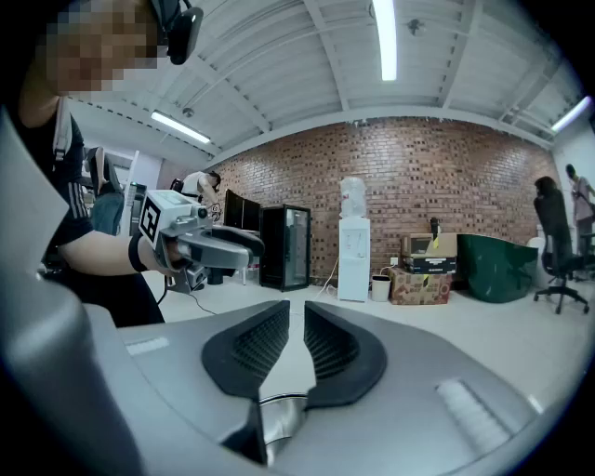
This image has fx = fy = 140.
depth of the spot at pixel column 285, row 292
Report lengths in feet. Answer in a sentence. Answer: From the viewpoint of this photo, the spot at pixel column 285, row 292 is 5.3 ft away.
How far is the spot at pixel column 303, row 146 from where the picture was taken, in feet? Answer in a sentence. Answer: Seen from the camera, the spot at pixel column 303, row 146 lies at a depth of 6.8 ft.
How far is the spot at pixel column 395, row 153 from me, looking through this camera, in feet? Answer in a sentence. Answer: As far as I can tell, the spot at pixel column 395, row 153 is 5.0 ft from the camera.
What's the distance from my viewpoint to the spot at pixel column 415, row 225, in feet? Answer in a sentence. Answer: The z-distance from the camera to the spot at pixel column 415, row 225 is 4.6 ft.
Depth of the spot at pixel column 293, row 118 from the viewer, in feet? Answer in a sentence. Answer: The spot at pixel column 293, row 118 appears at a camera distance of 7.1 ft.
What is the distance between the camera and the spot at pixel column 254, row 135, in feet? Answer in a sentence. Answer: The camera is separated from the spot at pixel column 254, row 135 by 8.4 ft.
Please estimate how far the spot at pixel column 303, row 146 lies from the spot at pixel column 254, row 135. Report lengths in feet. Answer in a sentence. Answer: The distance from the spot at pixel column 303, row 146 to the spot at pixel column 254, row 135 is 4.3 ft.
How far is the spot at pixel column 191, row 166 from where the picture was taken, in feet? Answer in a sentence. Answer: Measured from the camera, the spot at pixel column 191, row 166 is 10.4 ft away.
